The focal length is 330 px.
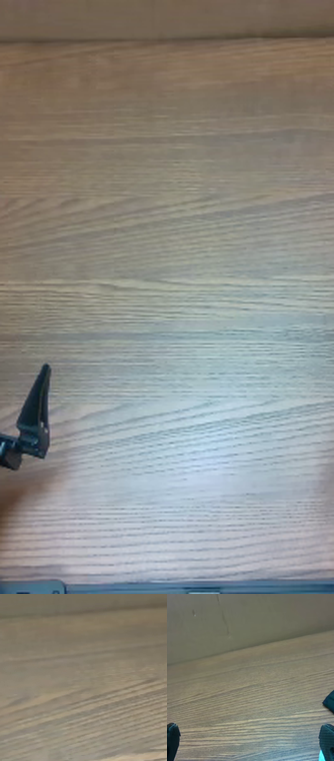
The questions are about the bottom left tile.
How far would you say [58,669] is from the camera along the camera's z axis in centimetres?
47.5

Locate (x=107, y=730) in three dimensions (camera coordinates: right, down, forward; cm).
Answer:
(2.7, 5.9, 37.8)

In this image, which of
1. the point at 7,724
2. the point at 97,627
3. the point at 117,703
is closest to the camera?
the point at 7,724

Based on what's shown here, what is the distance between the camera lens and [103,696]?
43.0 centimetres

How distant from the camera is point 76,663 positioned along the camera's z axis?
496 millimetres

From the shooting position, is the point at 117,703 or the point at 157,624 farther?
the point at 157,624

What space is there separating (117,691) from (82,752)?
0.396 ft

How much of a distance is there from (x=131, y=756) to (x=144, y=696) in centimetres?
11.0

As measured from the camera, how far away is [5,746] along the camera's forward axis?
13.51 inches

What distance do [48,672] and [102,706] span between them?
10.2 cm

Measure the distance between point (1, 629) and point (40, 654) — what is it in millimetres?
114

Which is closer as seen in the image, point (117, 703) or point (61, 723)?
point (61, 723)

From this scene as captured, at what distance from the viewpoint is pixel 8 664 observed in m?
0.48

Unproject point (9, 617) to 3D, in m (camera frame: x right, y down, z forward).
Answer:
(-0.141, -0.114, 0.614)

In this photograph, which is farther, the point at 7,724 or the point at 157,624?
the point at 157,624

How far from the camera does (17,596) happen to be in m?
0.60

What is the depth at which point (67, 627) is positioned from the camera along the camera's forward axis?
59.9 centimetres

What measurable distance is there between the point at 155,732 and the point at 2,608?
37.1 centimetres

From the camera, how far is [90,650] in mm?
534

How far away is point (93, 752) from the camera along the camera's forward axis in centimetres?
34.8

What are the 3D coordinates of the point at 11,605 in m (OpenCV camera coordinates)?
(-0.135, -0.135, 0.603)

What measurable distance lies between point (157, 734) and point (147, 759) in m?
0.04

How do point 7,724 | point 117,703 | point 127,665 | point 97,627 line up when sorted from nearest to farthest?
point 7,724 → point 117,703 → point 127,665 → point 97,627
